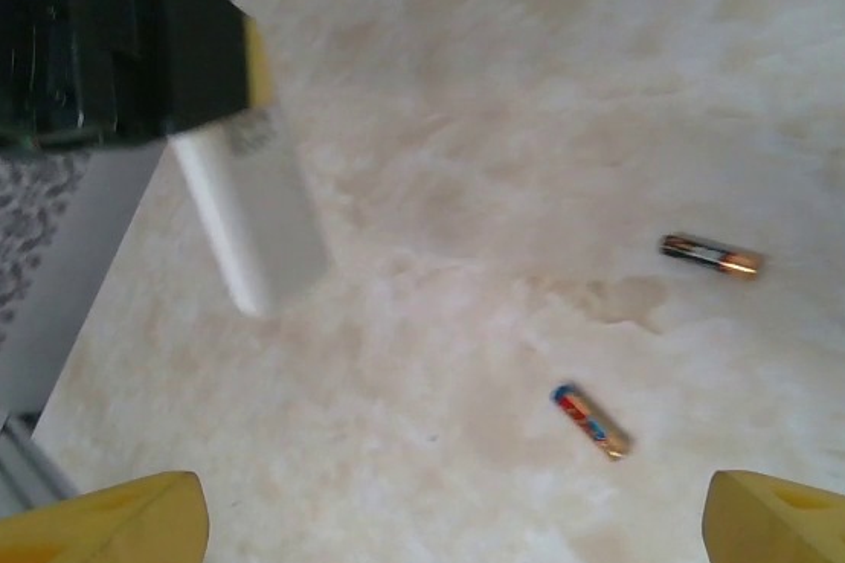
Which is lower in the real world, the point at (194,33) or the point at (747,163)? point at (747,163)
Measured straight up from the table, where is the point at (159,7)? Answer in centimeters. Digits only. 20.6
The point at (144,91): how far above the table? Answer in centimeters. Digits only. 19.8
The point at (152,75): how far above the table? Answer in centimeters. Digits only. 19.8
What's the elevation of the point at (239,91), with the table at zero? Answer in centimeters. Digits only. 16.9
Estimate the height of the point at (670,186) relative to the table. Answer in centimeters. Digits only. 0.0
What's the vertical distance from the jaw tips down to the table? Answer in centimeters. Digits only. 19.5
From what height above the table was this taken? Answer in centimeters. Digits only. 27.9
